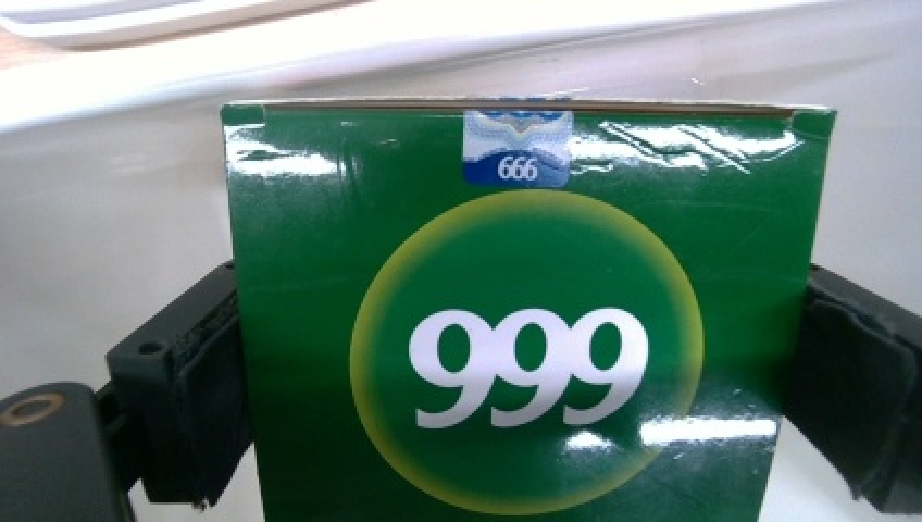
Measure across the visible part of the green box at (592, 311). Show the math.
True size ≈ 8.6 cm
Edge pixels: (240, 311), (799, 311)
Apparent size = 799 − 240 = 559 px
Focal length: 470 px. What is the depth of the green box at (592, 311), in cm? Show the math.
Distance from the camera = focal length × true size / apparent size = 470 × 8.6 / 559 = 7.2 cm
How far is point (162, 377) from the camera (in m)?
0.061
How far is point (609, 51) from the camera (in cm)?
19.8
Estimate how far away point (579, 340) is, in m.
0.072
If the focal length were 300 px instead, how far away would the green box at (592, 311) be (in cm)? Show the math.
Distance from the camera = focal length × true size / apparent size = 300 × 8.6 / 559 = 4.6 cm
